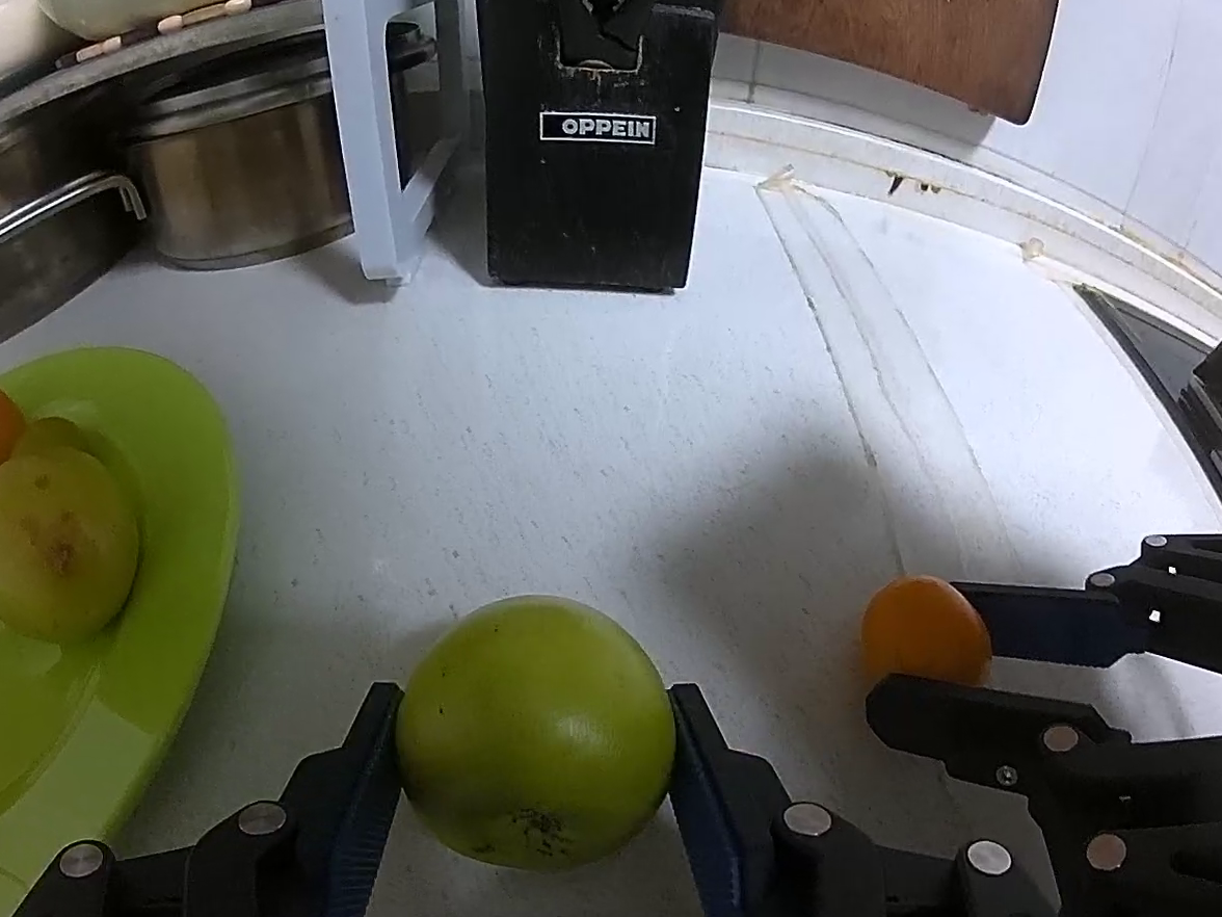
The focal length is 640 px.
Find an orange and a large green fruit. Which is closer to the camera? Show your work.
Orange: pixel (924, 629), depth ≈ 12.1 cm
Large green fruit: pixel (537, 718), depth ≈ 9.0 cm
Depths: 9.0 < 12.1
Closer to the camera: large green fruit
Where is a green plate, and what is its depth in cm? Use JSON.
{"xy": [29, 747], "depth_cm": 12.1}
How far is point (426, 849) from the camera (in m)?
0.120
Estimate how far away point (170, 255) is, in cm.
26.4
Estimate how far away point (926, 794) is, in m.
0.123
